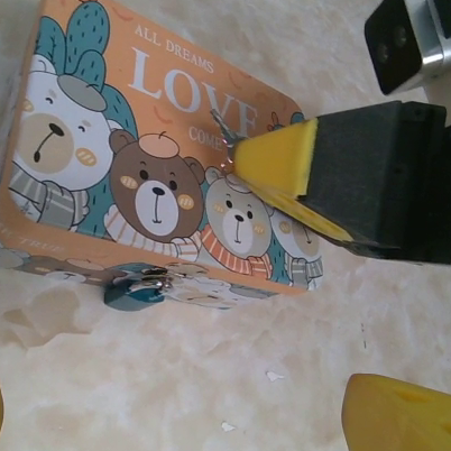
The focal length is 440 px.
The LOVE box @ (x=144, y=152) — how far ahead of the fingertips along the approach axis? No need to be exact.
0.13 metres.
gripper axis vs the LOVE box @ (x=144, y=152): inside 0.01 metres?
No.
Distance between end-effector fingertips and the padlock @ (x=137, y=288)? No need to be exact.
0.13 metres.
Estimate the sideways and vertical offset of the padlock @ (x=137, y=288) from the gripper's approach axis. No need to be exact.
Left: 0.02 metres, down: 0.05 metres.
